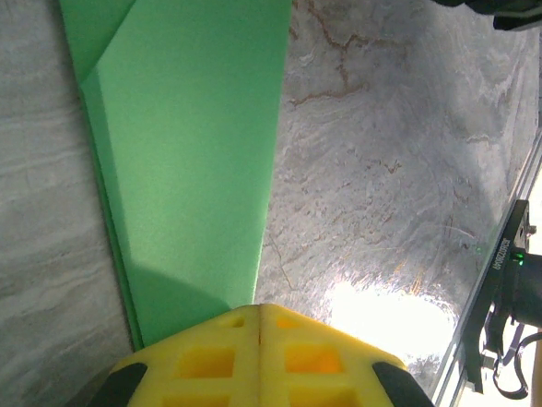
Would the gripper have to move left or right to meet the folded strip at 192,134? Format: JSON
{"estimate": "left"}
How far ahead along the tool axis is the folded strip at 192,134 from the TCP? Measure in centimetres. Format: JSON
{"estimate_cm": 0.6}
